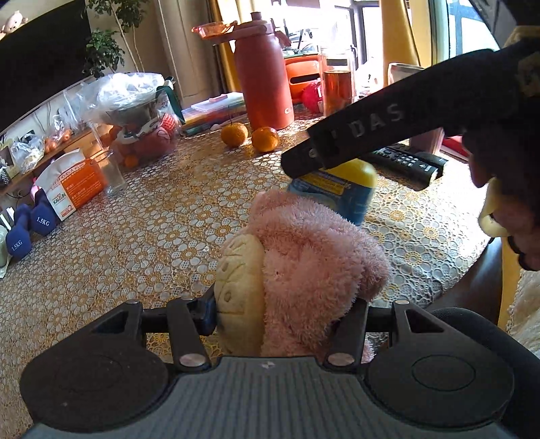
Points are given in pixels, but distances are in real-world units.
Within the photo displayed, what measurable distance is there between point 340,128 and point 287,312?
71 millimetres

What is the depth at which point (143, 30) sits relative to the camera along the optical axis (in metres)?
1.21

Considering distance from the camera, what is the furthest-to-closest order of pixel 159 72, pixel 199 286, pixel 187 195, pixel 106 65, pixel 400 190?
pixel 159 72
pixel 106 65
pixel 187 195
pixel 400 190
pixel 199 286

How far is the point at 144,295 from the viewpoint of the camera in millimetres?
234

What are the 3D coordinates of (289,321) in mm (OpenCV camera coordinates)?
(8, 37, 91)

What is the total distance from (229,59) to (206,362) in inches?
65.30

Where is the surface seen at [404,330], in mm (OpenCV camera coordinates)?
(44, 33, 67)

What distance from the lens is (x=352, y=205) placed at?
0.15 metres

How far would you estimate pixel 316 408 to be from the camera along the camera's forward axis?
44 mm

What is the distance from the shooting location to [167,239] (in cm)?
29.5

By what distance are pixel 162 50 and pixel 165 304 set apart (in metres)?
1.88

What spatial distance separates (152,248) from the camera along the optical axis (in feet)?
0.94

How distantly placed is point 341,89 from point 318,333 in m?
0.42

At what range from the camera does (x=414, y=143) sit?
0.35 metres

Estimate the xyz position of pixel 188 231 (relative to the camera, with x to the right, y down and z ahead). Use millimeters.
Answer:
(-97, 8, 300)

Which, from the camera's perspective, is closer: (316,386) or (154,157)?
(316,386)

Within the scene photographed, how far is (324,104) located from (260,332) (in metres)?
0.43

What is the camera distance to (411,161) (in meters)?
0.32

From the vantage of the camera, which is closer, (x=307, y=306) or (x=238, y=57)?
(x=307, y=306)

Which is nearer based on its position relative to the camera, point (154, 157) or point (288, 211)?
point (288, 211)

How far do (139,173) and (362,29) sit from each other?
277.4 cm

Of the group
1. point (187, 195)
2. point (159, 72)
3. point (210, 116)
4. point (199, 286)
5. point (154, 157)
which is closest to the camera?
point (199, 286)

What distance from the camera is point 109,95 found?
352 millimetres
